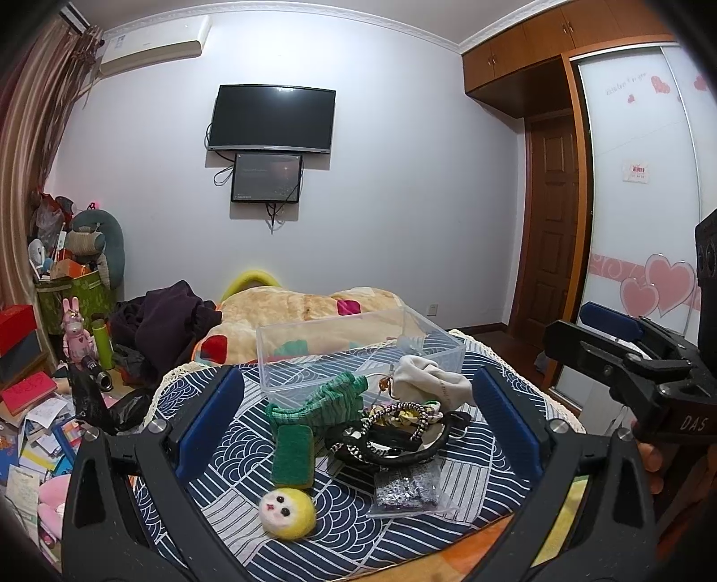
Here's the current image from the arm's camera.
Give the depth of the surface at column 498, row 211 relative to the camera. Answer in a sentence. The surface at column 498, row 211 appears at a camera distance of 210 cm.
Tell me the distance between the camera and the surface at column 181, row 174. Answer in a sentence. The surface at column 181, row 174 sits 129 cm from the camera.
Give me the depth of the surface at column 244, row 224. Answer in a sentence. The distance between the lens and the surface at column 244, row 224 is 151 cm.
